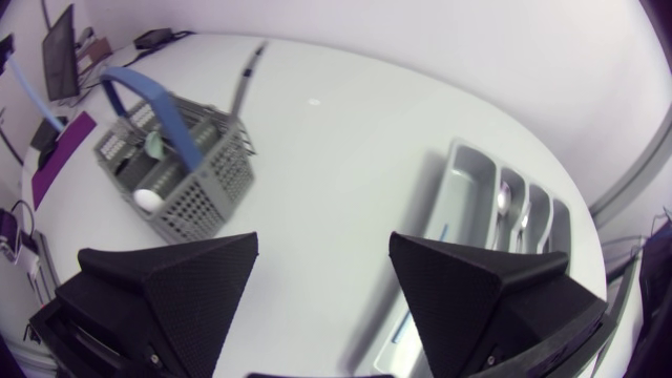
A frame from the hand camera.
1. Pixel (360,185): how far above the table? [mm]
It's 0 mm up.
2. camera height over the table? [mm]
It's 287 mm up.
